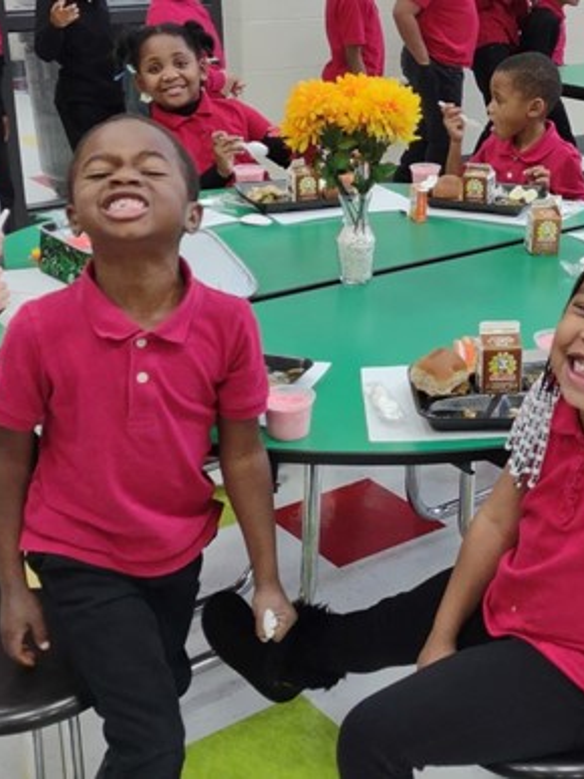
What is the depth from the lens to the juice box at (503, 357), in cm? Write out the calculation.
Edge pixels: (498, 320), (500, 393)
True span parallel to the image plane ≈ 11.9 cm
Span in the image = √((500 − 498)² + (393 − 320)²) = 73 px
Focal length ≈ 1210 px
Distance = focal length × true span / span in the image = 1210 × 11.9 / 73 = 197.2 cm
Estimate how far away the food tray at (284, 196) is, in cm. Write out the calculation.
Edge pixels: (239, 196), (338, 196)
True span parallel to the image plane ≈ 25.7 cm
Span in the image = 338 − 239 = 99 px
Distance = focal length × true span / span in the image = 1210 × 25.7 / 99 = 314.1 cm
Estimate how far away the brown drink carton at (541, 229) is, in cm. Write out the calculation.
Edge pixels: (546, 196), (542, 255)
True span parallel to the image plane ≈ 13.7 cm
Span in the image = √((546 − 542)² + (255 − 196)²) = 59 px
Distance = focal length × true span / span in the image = 1210 × 13.7 / 59 = 281.0 cm
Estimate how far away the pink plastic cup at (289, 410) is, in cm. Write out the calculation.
Edge pixels: (289, 384), (289, 441)
True span parallel to the image plane ≈ 8.7 cm
Span in the image = 441 − 384 = 57 px
Distance = focal length × true span / span in the image = 1210 × 8.7 / 57 = 184.7 cm
